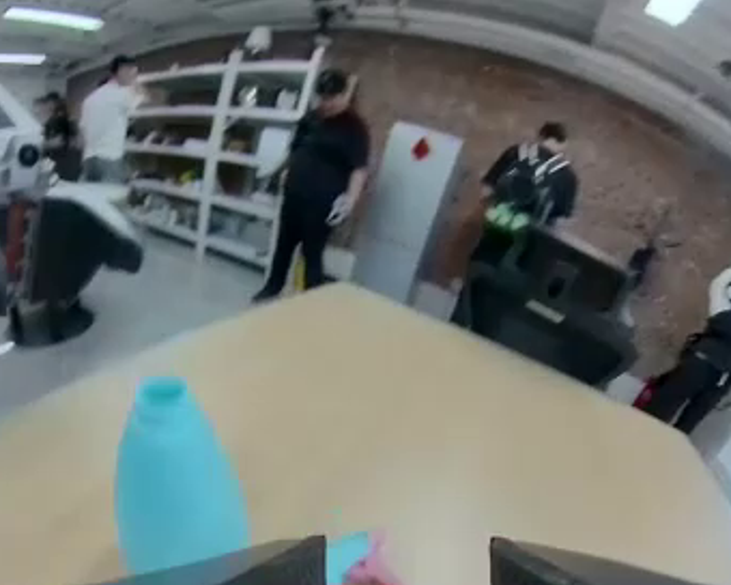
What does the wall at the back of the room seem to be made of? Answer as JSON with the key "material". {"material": "brick"}
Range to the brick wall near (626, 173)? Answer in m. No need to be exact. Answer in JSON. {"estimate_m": 2.3}
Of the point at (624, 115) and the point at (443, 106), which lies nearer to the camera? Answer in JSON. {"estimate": "point at (624, 115)"}
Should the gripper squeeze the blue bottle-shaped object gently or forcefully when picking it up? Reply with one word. Gently
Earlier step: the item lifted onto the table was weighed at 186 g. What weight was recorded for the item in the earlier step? The recorded weight was 186 g.
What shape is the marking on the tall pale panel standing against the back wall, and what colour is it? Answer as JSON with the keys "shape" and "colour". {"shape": "diamond", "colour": "red"}
